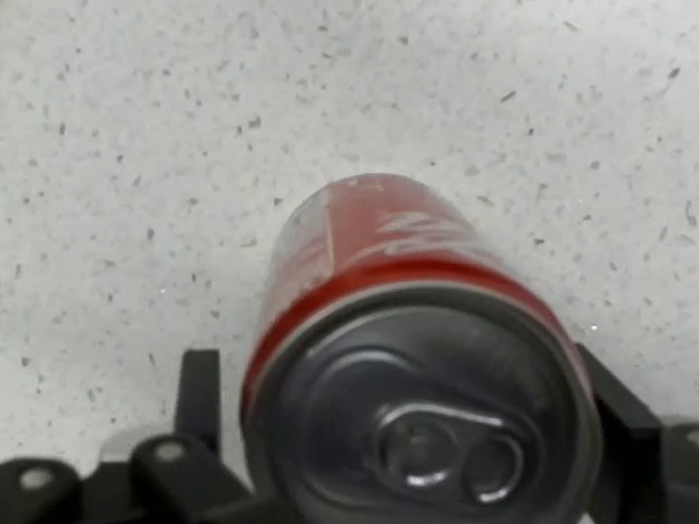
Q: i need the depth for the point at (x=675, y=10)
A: 8.9 inches
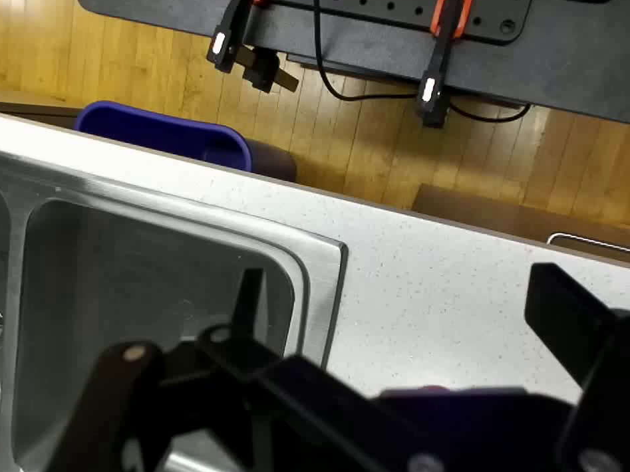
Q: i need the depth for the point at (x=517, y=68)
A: 18.8 inches
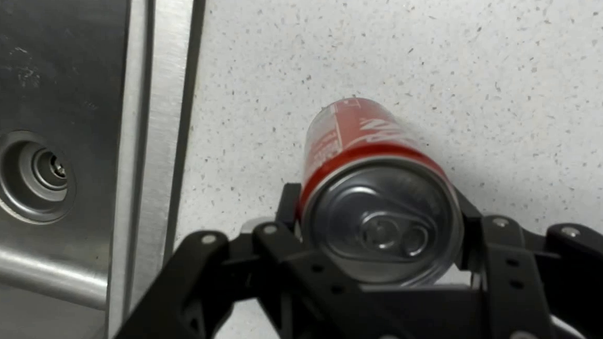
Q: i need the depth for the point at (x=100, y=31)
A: 14.5 inches
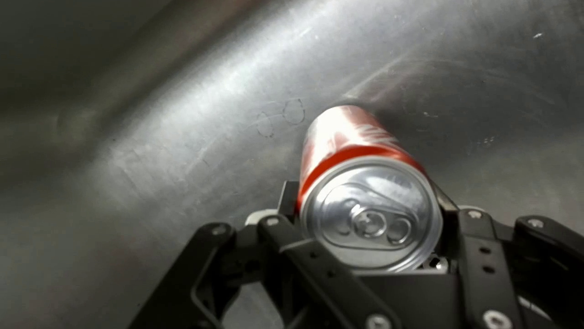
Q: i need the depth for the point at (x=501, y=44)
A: 7.5 inches
